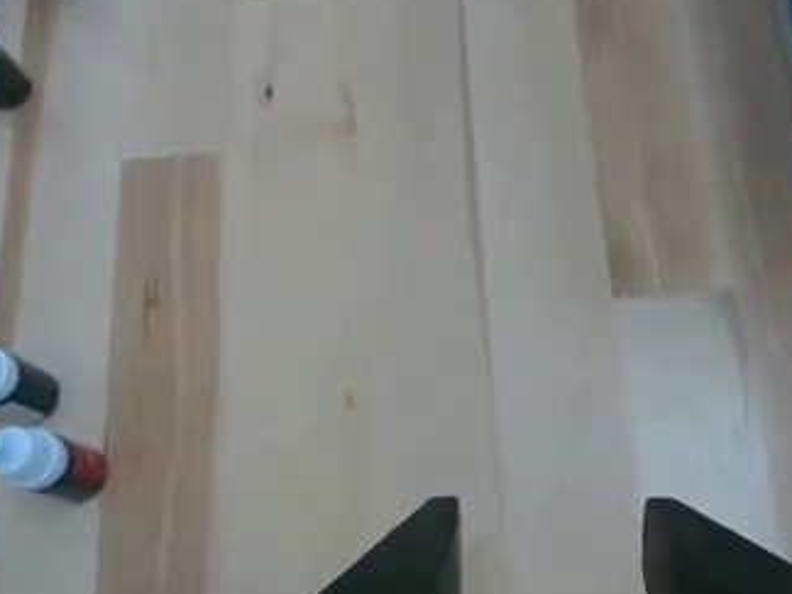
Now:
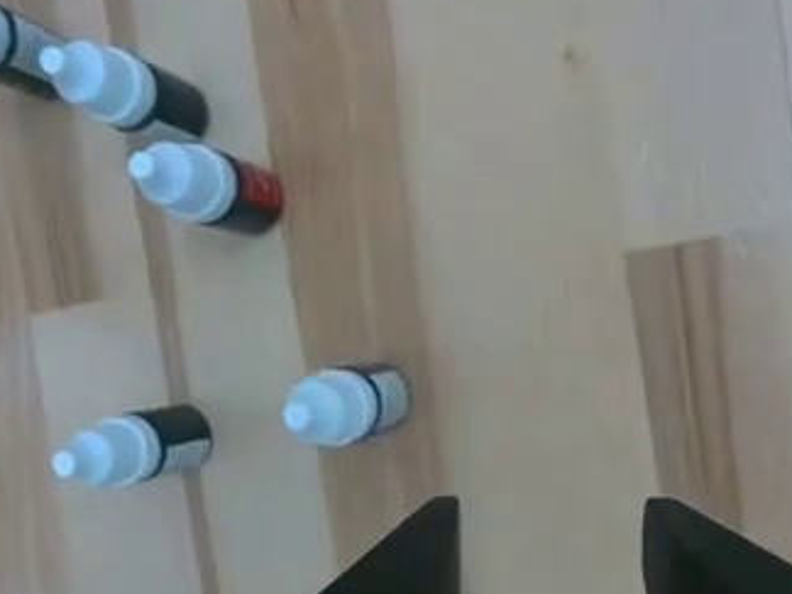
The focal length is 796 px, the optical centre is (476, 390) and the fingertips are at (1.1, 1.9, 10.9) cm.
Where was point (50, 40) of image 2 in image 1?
out of view
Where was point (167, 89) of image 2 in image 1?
[28, 379]
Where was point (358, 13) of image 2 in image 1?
[197, 345]
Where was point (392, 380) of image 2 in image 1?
out of view
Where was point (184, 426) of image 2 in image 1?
out of view
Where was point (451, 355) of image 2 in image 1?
out of view
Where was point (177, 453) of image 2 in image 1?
out of view
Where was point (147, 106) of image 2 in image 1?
[8, 390]
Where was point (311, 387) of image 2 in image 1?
out of view
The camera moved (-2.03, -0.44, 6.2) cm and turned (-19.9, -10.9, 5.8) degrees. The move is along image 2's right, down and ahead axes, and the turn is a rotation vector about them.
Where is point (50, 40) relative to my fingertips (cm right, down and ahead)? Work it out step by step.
In image 1: out of view, so can't triangulate
Depth: about 22.2 cm
Right of the camera: about -12.0 cm
Down from the camera: about -9.9 cm
Offset = (right, down, depth) - fingertips = (-12.0, -9.9, 22.2) - (1.1, 1.9, 10.9) = (-13.1, -11.8, 11.3) cm
Would closing now pinch that exact spot? no
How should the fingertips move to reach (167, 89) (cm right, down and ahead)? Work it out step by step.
In image 1: (28, 379)
Lens distortion: too large to triangulate
Depth: about 20.4 cm
Right of the camera = (x - centre x) * depth / focal length = (167 - 476) * 20.4 / 796 = -7.9 cm
Down from the camera = (y - centre y) * depth / focal length = (89 - 390) * 20.4 / 796 = -7.7 cm
Offset = (right, down, depth) - fingertips = (-7.9, -7.7, 20.4) - (1.1, 1.9, 10.9) = (-9.0, -9.6, 9.5) cm
Would closing now pinch that exact spot? no
